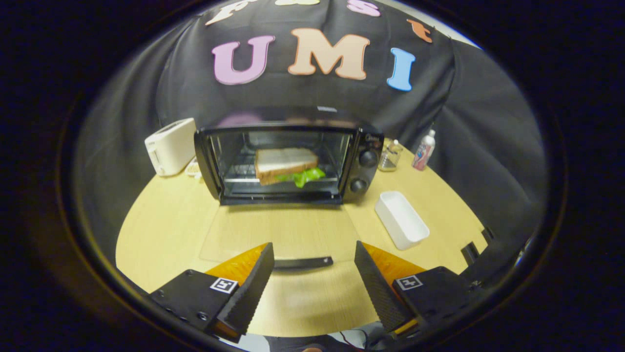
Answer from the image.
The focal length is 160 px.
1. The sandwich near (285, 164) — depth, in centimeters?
Approx. 28.2 centimeters
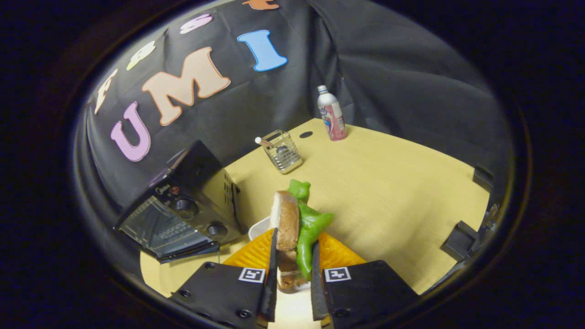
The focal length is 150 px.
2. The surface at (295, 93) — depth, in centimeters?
Approx. 63.9 centimeters
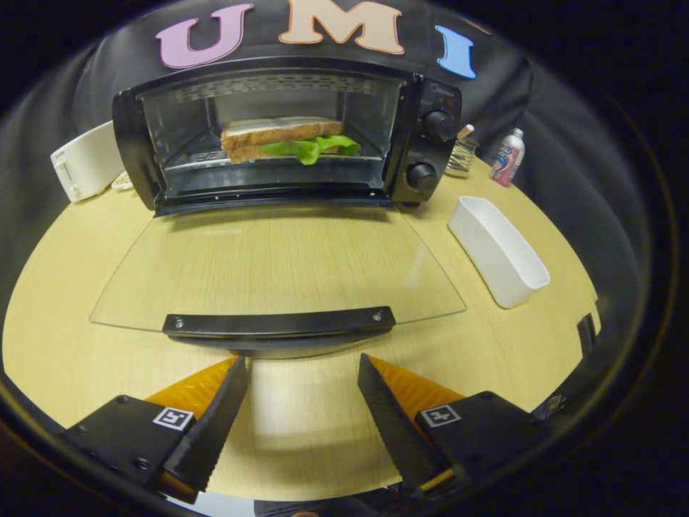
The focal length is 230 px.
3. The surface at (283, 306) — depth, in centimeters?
Approx. 17.2 centimeters
